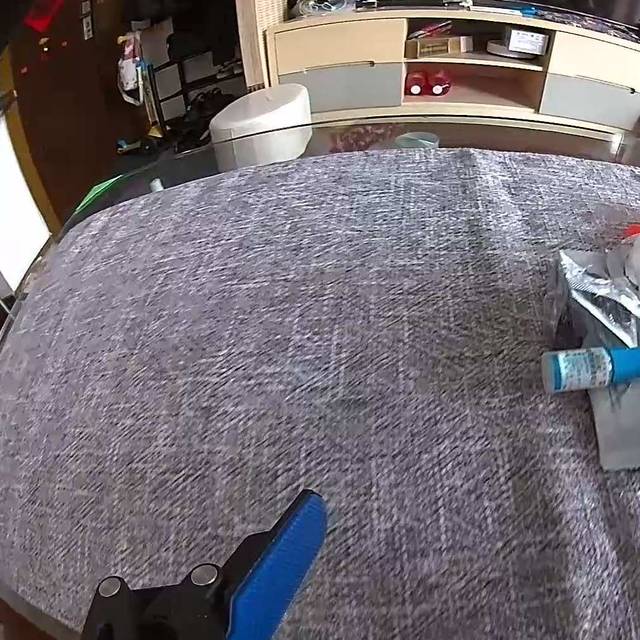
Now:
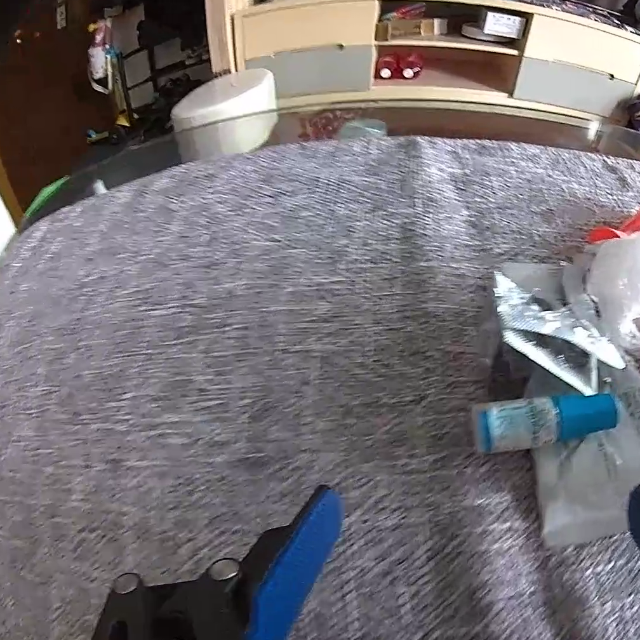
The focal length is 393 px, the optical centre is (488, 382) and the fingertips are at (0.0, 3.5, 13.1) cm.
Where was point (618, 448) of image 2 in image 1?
out of view
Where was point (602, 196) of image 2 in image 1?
[632, 201]
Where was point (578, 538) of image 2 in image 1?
[628, 464]
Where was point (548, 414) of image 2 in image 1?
[603, 358]
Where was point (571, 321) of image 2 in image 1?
[617, 290]
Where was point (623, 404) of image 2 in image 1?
out of view
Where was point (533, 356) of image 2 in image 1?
[592, 311]
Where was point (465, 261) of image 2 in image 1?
[524, 251]
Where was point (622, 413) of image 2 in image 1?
out of view
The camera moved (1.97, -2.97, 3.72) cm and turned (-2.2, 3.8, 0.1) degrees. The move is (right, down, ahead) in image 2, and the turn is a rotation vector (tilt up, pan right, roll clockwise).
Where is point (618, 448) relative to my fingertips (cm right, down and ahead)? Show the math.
Same point in image 1: out of view, so can't triangulate
Estimated depth ≈ 15.8 cm
Right of the camera ≈ 5.5 cm
Down from the camera ≈ 2.8 cm
From the fingertips = (right, down, depth) - fingertips = (5.5, 2.8, 15.8) - (0.0, 3.5, 13.1) = (5.5, -0.7, 2.7) cm
Would the fingertips close on that exact spot? no
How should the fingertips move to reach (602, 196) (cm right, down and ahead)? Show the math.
Same point in image 1: (632, 201)
Lens distortion: too large to triangulate
Estimated depth ≈ 27.9 cm
Right of the camera ≈ 9.1 cm
Down from the camera ≈ -14.8 cm
From the fingertips = (right, down, depth) - fingertips = (9.1, -14.8, 27.9) - (0.0, 3.5, 13.1) = (9.1, -18.3, 14.8) cm
Would the fingertips close on that exact spot? no
